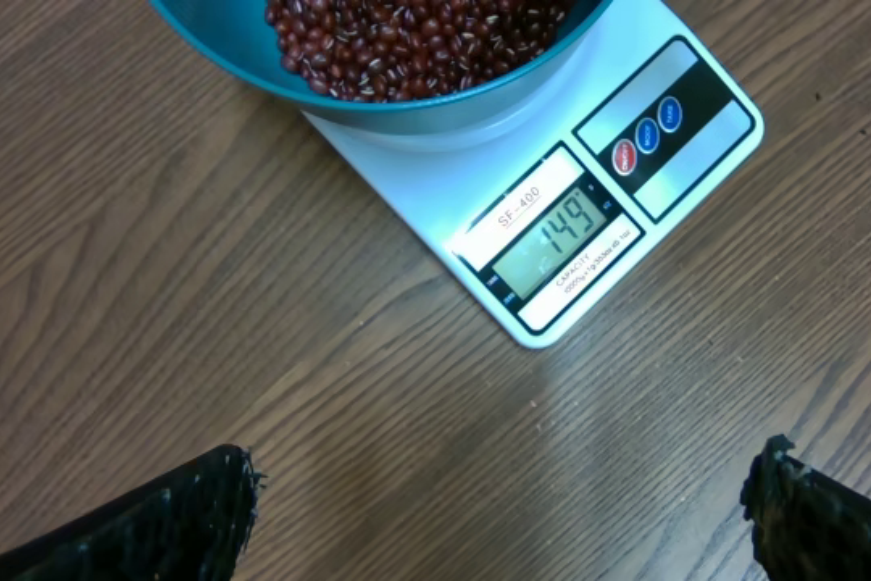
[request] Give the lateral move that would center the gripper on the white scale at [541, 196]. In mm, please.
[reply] 14mm to the right.
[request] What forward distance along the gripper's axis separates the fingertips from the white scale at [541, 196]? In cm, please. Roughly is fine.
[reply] About 15cm.
